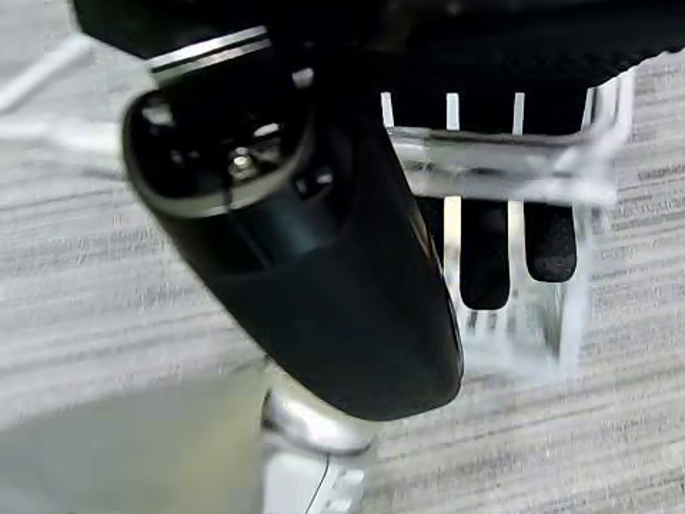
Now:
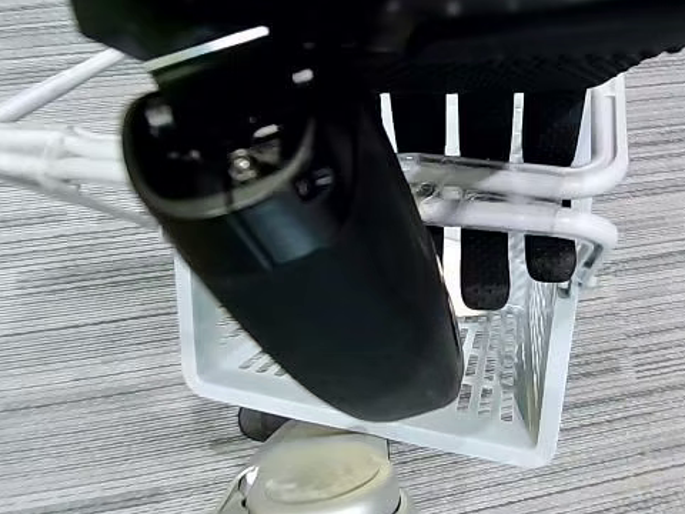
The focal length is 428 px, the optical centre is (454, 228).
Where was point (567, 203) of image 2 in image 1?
moved
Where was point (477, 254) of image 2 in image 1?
moved
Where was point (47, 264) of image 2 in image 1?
out of view
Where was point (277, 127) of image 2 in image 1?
on the gripper
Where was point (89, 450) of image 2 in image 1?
out of view
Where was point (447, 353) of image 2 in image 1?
on the gripper
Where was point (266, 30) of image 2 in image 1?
on the gripper
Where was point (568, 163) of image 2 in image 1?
moved
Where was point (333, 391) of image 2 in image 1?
on the gripper
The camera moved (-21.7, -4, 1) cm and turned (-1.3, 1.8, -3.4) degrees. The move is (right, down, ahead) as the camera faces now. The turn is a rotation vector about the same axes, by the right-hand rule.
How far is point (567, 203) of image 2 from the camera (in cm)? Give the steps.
In image 1: it moved, so can't triangulate
Estimated depth ~ 11.9 cm
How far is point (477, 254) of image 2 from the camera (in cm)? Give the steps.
In image 1: it moved, so can't triangulate
Estimated depth ~ 13.1 cm
